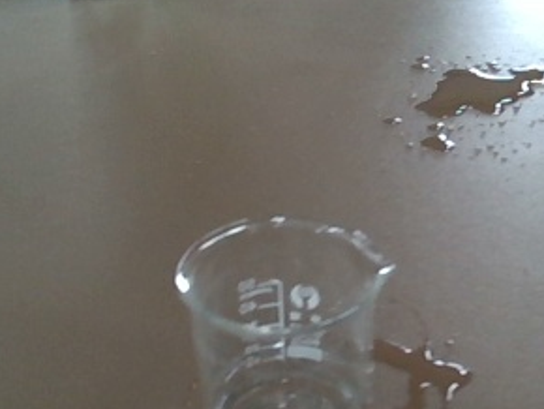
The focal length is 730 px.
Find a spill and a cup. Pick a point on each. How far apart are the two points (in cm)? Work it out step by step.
Spill: at (436, 376), depth ≈ 22.6 cm
Cup: at (278, 291), depth ≈ 22.8 cm
Gap in the image plane ≈ 5.6 cm
Depth gap = 22.8 - 22.6 = 0.2 cm
Total distance = sqrt(gap in the image plane^2 + depth gap^2) = sqrt(5.6^2 + 0.2^2) = 5.6 cm
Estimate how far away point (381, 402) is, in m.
0.216
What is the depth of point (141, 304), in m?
0.256
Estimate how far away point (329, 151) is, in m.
0.362
